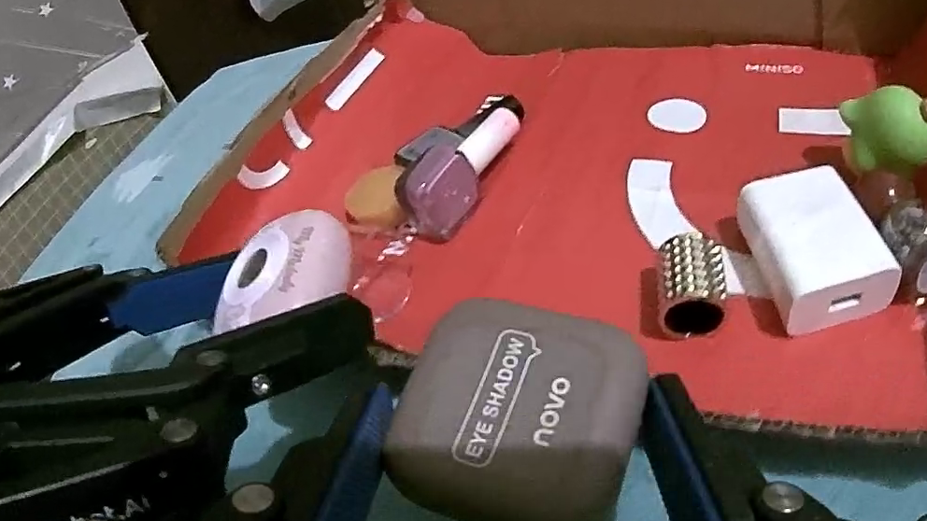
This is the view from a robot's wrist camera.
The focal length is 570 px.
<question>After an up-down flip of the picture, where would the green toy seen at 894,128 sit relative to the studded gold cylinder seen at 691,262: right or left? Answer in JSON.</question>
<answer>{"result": "right"}</answer>
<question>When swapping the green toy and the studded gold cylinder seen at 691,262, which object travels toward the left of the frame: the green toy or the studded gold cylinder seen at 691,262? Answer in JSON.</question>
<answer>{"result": "the green toy"}</answer>
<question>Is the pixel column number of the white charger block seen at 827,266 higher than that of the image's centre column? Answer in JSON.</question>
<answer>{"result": "yes"}</answer>
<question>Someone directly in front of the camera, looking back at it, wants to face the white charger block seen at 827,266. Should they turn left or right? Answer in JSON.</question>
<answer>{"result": "left"}</answer>
